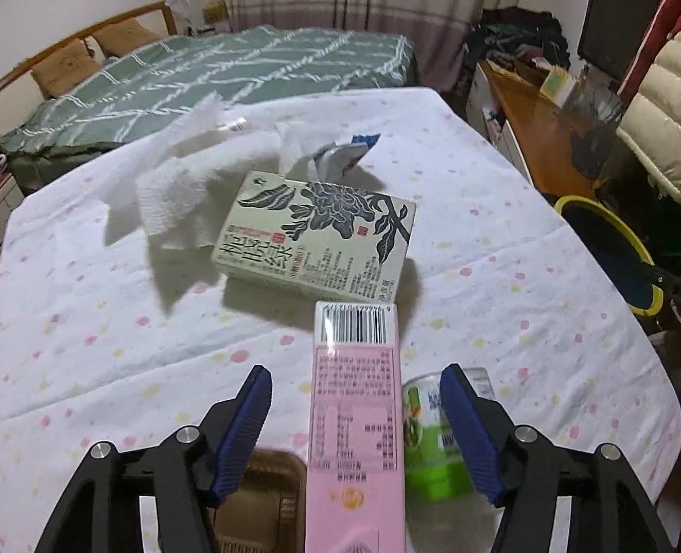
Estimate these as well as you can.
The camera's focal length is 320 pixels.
direct distance the green tea box near (314,237)–the green bed near (226,73) = 1287 mm
spatial distance point (403,101) to the pink drink carton near (355,444) = 418 mm
greater camera distance (the pink drink carton near (355,444), the green tea box near (314,237)) = The green tea box
measured distance the green can near (432,444) to the white dotted tablecloth near (98,346) = 224 mm
the foil wrapper near (339,153) camera distance = 258 mm
true distance the foil wrapper near (339,153) to the brown plastic tray near (262,527) = 273 mm
